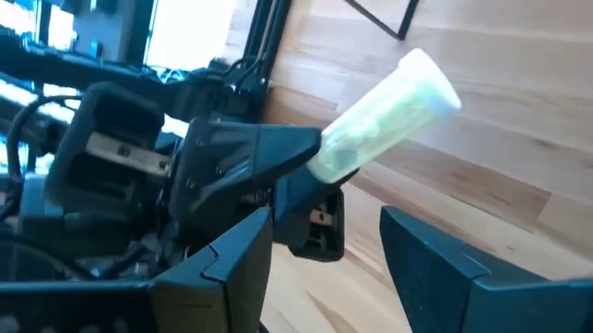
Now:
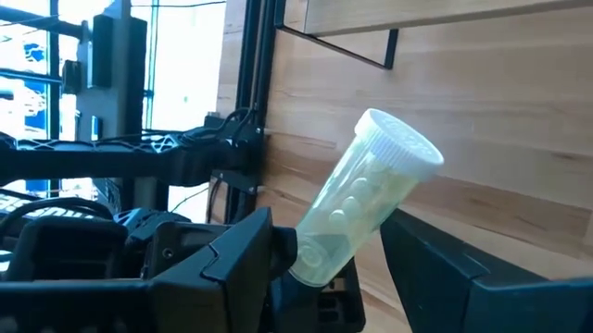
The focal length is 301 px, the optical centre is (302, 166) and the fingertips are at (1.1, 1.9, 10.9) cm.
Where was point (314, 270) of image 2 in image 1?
[327, 170]
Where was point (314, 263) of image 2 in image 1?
[328, 164]
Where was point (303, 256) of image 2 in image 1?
[320, 156]
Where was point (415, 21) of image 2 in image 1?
out of view
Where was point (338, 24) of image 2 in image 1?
out of view
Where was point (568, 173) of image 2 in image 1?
[541, 158]
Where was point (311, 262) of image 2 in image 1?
[326, 162]
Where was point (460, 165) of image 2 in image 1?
[450, 139]
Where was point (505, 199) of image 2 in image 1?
[482, 175]
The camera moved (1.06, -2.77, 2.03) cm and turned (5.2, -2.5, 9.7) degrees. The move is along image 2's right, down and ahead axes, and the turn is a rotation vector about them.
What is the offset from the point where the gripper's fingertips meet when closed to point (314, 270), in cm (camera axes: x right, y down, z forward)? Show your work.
Same point in image 1: (327, 170)
Lens distortion: small
Without the rotation = (327, 170) rotated by (-5.2, 2.5, -9.7) degrees = (343, 192)
Shift in y = 192 - 270 = -78 px
Pixels from centre = 192 - 166 = 26 px
Depth = (focal length * move down - pixels from centre * move ahead) / shift = (301 * (-2.77) - 26 * 2.03) / (-78) = (-833.77 - 52.78) / (-78) = -886.55 / (-78) = 11.4 cm
Right of the camera = (x - centre x) * depth / focal length = (314 - 302) * 11.4 / 301 = 0.5 cm
Down from the camera = (y - centre y) * depth / focal length = (270 - 166) * 11.4 / 301 = 3.9 cm
From the fingertips = (right, down, depth) - fingertips = (0.5, 3.9, 11.4) - (1.1, 1.9, 10.9) = (-0.6, 2.0, 0.5) cm
Would closing now pinch that exact spot? no
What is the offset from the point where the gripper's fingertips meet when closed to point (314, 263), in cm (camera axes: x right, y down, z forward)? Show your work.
Same point in image 1: (328, 164)
Lens distortion: small
Without the rotation = (328, 164) rotated by (-5.2, 2.5, -9.7) degrees = (343, 186)
Shift in y = 186 - 263 = -77 px
Pixels from centre = 186 - 166 = 20 px
Depth = (focal length * move down - pixels from centre * move ahead) / shift = (301 * (-2.77) - 20 * 2.03) / (-77) = (-833.77 - 40.6) / (-77) = -874.37 / (-77) = 11.4 cm
Right of the camera = (x - centre x) * depth / focal length = (314 - 302) * 11.4 / 301 = 0.5 cm
Down from the camera = (y - centre y) * depth / focal length = (263 - 166) * 11.4 / 301 = 3.7 cm
From the fingertips = (right, down, depth) - fingertips = (0.5, 3.7, 11.4) - (1.1, 1.9, 10.9) = (-0.6, 1.8, 0.5) cm
Would closing now pinch that exact spot? no
